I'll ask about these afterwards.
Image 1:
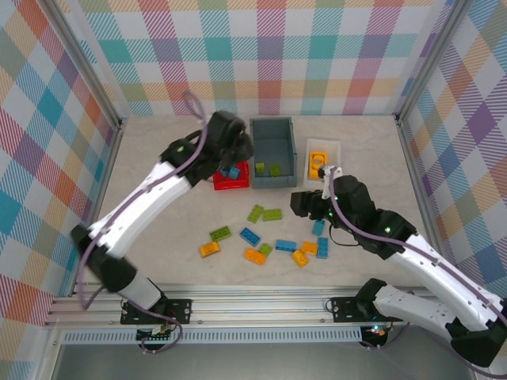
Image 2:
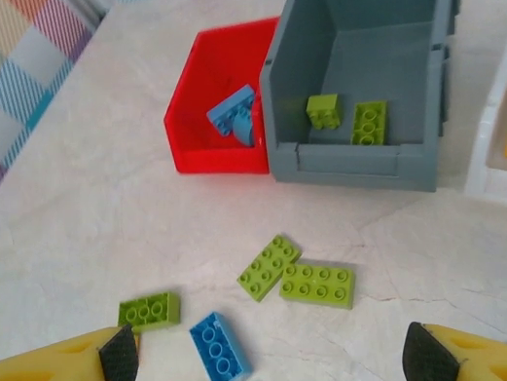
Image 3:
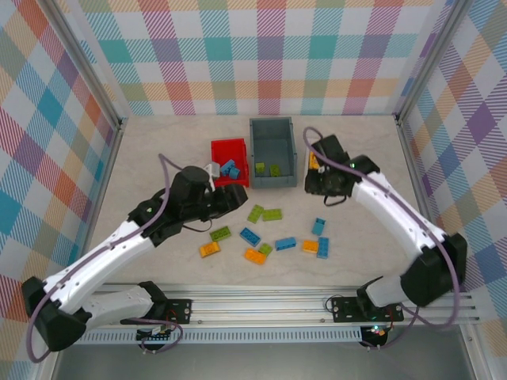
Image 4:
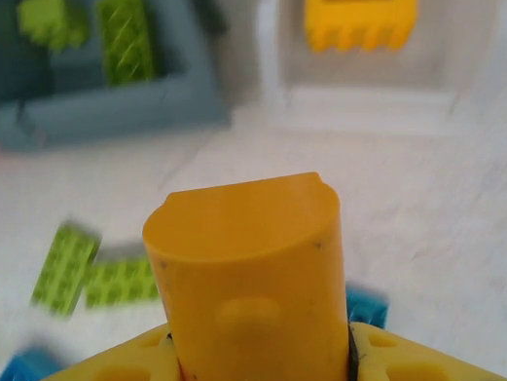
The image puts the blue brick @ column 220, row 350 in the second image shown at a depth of 35 centimetres.
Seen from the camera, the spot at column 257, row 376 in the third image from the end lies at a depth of 34 centimetres.
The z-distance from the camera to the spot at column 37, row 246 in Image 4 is 30 centimetres.
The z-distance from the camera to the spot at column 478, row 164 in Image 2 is 30 centimetres.
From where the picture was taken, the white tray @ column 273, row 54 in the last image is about 20 centimetres away.
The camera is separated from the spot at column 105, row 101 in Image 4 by 22 centimetres.
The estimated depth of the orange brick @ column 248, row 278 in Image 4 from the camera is 6 centimetres.
